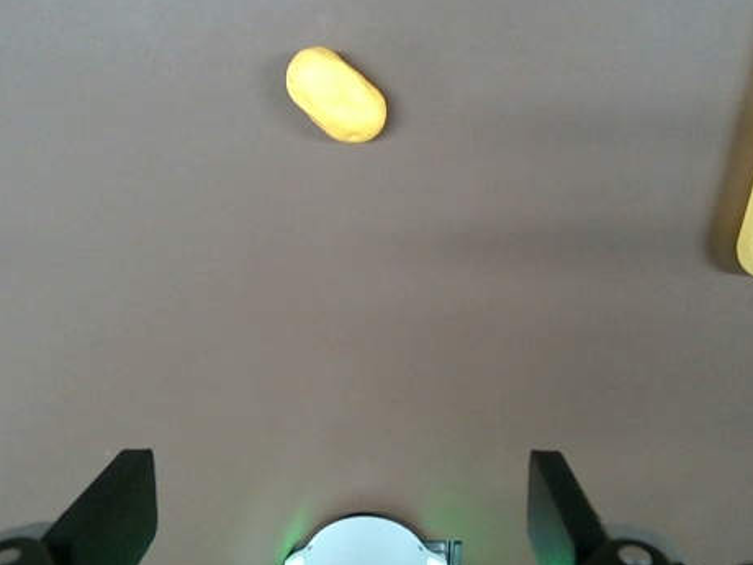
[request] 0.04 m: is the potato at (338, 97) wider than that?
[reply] Yes.
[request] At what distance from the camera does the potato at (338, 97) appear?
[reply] 0.500 m.
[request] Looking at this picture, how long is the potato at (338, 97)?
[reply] 0.092 m.
